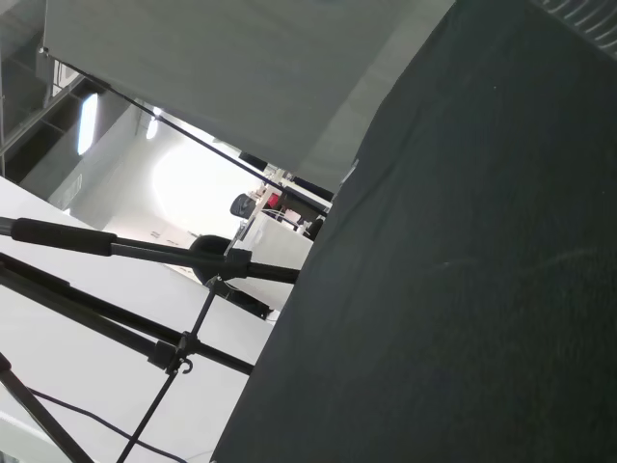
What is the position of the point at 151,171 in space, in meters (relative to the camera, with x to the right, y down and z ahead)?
(-2.033, -0.786, 7.545)

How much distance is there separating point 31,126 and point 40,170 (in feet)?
1.637

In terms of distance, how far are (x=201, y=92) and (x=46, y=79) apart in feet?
17.500

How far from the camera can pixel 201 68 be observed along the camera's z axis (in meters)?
1.730

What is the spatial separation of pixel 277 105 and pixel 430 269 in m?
1.654

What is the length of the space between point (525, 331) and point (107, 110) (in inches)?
309.28

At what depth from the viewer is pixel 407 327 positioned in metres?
0.279

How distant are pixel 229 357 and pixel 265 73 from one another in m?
0.984

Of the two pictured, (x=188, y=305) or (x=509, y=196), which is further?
(x=188, y=305)

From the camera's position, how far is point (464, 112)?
1.319 feet

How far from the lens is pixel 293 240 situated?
2.751 meters

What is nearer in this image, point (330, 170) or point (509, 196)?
point (509, 196)

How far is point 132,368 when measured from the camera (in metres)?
2.064

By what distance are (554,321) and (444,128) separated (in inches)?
10.76

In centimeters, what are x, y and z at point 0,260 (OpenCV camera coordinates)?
(-43.0, 3.9, 82.3)

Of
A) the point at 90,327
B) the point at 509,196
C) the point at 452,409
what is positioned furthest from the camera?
the point at 90,327

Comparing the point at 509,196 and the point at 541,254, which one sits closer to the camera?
the point at 541,254

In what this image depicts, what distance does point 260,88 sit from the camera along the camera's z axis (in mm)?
1799

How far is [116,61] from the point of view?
1.724m

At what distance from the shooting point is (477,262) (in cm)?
24.5

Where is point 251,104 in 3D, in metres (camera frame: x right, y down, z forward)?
(-0.192, -0.410, 1.886)

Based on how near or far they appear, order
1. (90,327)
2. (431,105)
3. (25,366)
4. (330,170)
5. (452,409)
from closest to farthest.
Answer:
(452,409)
(431,105)
(90,327)
(25,366)
(330,170)

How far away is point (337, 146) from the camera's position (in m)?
2.092
